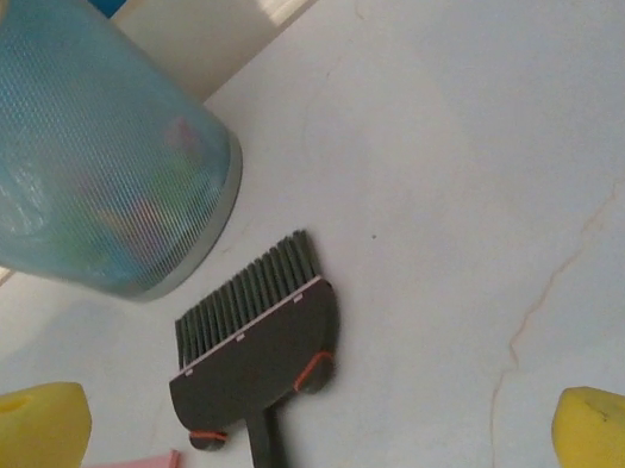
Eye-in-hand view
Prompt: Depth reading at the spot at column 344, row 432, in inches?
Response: About 11.0 inches

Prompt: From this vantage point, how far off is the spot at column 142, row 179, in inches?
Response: About 14.1 inches

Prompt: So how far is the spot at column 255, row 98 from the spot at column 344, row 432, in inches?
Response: About 13.7 inches

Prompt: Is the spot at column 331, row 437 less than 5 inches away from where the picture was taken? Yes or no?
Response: No

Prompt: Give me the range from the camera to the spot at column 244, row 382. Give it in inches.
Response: About 12.5 inches

